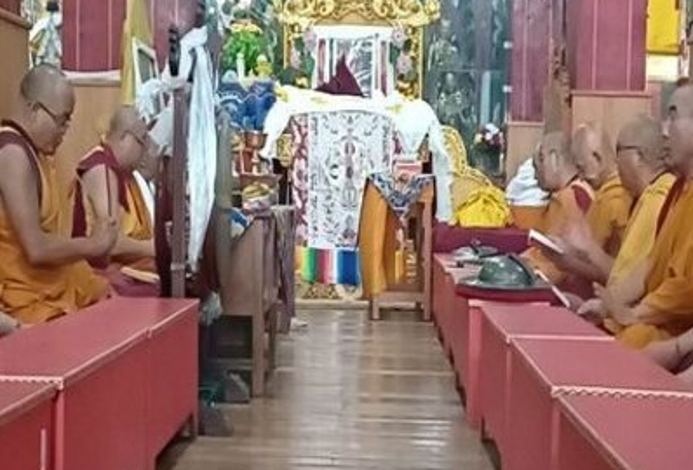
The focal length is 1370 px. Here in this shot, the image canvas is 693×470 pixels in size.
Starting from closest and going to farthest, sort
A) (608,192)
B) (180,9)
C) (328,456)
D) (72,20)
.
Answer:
(328,456)
(608,192)
(72,20)
(180,9)

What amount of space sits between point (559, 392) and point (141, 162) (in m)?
4.21

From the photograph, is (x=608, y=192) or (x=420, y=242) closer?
(x=608, y=192)

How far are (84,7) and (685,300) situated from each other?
6106mm

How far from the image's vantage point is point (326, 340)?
8.09 meters

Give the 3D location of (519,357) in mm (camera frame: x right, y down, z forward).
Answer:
(454, 322, 3567)

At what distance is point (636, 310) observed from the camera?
427 cm

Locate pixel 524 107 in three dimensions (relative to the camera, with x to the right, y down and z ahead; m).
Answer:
(1.64, -1.18, 12.57)

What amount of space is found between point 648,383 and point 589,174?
12.9ft

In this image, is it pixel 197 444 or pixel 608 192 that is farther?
pixel 608 192

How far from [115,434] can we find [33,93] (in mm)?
1592

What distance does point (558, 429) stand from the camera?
9.05 ft

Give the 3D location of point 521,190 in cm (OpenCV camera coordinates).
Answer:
(121, -31, 942)

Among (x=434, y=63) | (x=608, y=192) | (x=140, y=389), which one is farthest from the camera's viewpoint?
(x=434, y=63)

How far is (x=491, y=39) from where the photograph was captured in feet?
48.7

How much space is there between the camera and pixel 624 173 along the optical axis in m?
5.50

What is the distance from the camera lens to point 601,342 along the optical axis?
3.56 metres

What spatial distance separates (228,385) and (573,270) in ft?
5.09

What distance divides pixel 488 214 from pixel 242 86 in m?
2.11

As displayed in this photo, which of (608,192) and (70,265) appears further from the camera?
(608,192)

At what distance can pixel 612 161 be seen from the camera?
6.84 metres

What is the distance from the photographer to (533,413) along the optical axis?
3.27 m

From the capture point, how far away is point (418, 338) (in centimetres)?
836
